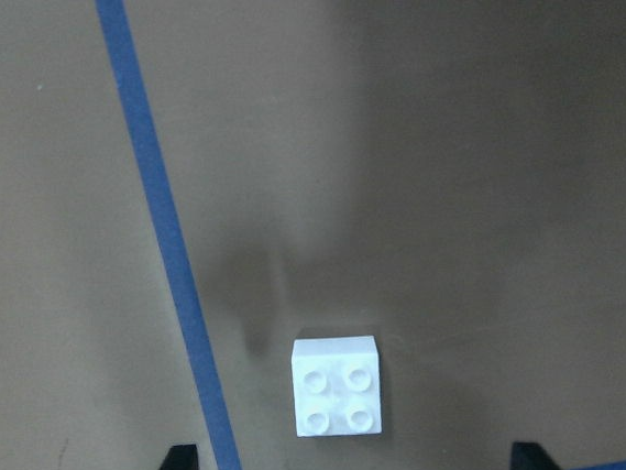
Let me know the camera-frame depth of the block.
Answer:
about 18.8 cm
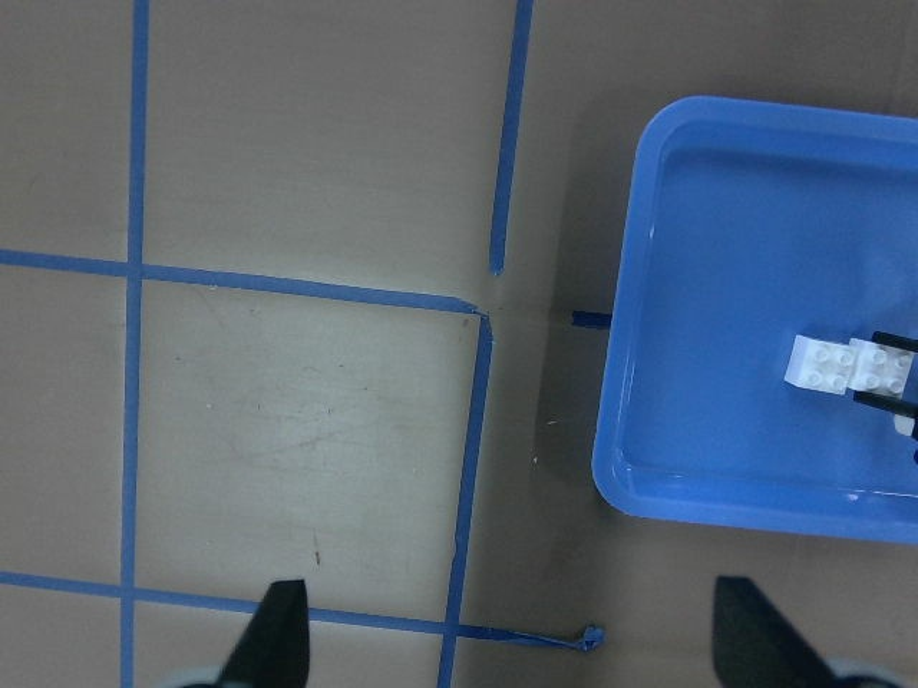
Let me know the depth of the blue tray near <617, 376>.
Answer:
about 42.1 cm
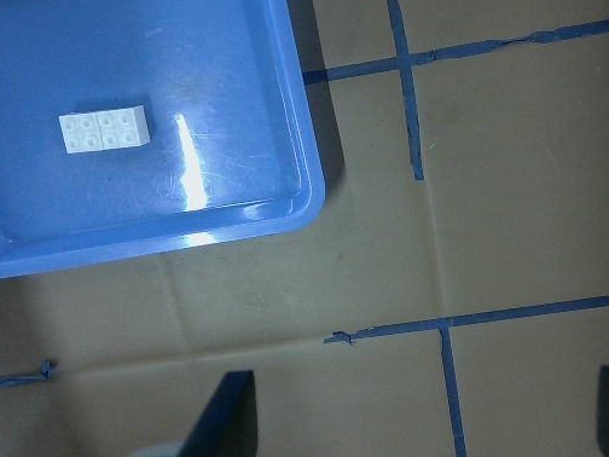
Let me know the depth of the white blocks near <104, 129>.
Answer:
about 46.1 cm
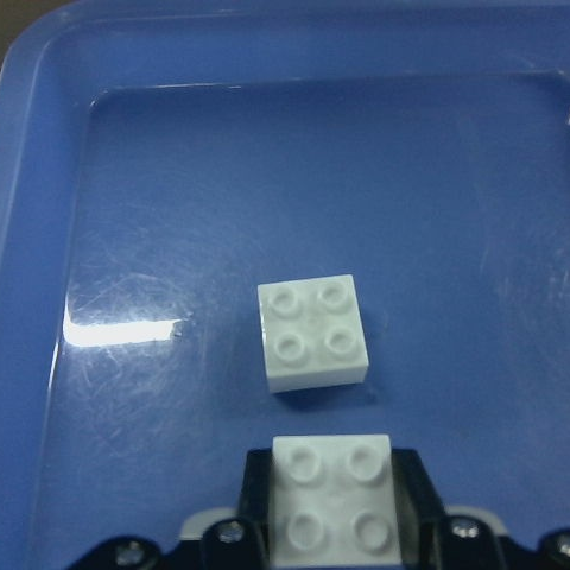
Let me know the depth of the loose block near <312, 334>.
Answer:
about 17.2 cm
